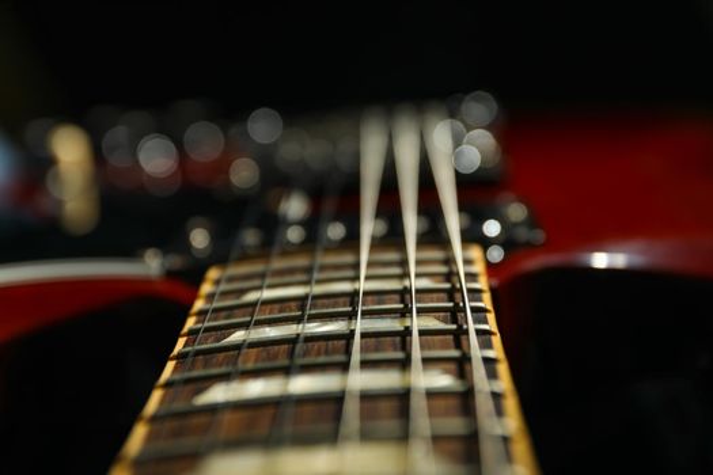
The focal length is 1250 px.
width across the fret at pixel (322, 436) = 0.2 centimetres
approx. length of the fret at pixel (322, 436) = 5.0 centimetres
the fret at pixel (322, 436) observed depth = 16.9 centimetres
